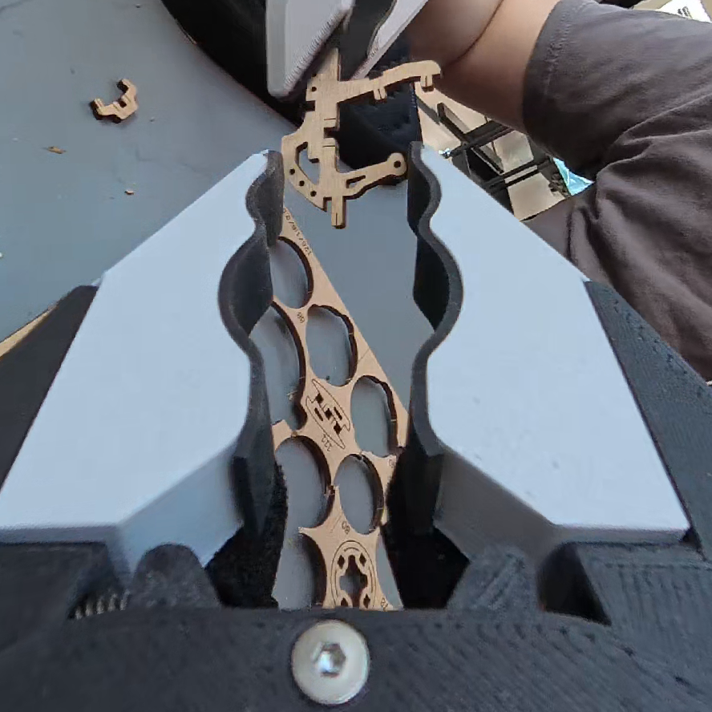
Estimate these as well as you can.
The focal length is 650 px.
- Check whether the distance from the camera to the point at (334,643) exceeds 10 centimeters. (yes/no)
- No.
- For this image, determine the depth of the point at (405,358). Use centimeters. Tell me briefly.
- The distance from the camera to the point at (405,358) is 28.8 centimeters.
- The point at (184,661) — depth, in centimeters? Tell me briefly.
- The point at (184,661) sits 5.7 centimeters from the camera.
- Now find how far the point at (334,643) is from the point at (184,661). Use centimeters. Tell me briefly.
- The real-world distance between the point at (184,661) and the point at (334,643) is approximately 1.2 centimeters.
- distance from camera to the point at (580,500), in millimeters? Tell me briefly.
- In this image, the depth of the point at (580,500) is roughly 71 millimeters.
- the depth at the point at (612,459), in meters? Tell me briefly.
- Seen from the camera, the point at (612,459) lies at a depth of 0.074 meters.
